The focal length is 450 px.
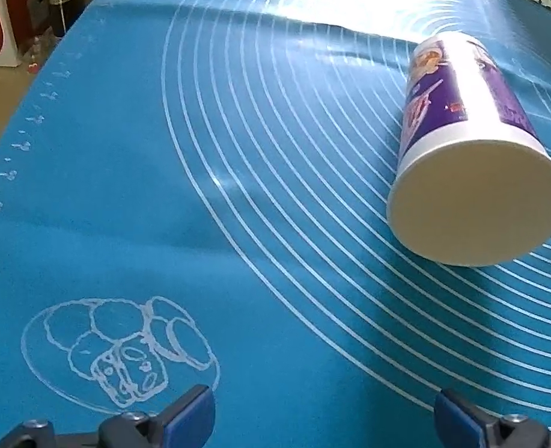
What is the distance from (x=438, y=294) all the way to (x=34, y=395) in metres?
0.19

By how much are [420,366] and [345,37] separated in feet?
0.76

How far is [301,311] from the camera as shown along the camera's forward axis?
0.622ft

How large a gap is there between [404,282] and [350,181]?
6.0 cm

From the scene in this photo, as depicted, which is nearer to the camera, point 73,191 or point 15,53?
point 73,191

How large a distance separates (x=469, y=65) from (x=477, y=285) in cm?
11.5

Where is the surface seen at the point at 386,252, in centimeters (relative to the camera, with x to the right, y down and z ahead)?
(5.3, 1.3, 21.1)

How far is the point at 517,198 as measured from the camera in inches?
6.66

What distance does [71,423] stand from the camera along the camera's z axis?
0.15m

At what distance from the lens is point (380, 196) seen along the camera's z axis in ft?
0.75

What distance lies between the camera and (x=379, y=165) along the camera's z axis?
9.42 inches

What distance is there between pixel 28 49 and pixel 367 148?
0.99 m

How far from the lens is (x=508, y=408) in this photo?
0.18 metres

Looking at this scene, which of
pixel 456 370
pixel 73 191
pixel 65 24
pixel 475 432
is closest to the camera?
pixel 475 432

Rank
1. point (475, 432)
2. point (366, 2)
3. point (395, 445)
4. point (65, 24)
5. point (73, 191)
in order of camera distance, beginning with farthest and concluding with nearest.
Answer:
point (65, 24) > point (366, 2) > point (73, 191) > point (395, 445) > point (475, 432)

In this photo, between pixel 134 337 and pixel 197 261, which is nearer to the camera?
pixel 134 337

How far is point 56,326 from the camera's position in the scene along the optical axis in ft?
0.56

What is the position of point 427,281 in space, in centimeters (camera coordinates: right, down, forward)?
(7.3, 2.7, 20.6)

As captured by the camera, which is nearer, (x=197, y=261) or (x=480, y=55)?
(x=197, y=261)

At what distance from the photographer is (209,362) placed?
0.567 feet

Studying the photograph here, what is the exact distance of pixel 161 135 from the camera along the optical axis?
9.07 inches

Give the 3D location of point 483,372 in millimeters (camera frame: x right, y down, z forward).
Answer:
(97, 68, 185)

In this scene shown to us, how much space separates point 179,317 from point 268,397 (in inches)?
1.93
